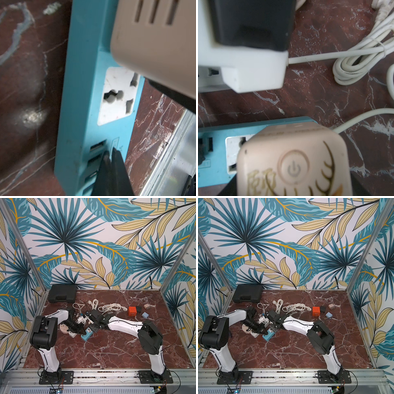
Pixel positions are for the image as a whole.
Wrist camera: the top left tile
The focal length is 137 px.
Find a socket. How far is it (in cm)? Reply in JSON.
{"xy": [85, 63], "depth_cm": 7.3}
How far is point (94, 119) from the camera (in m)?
0.078
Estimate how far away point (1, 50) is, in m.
0.068
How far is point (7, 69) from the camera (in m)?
0.072
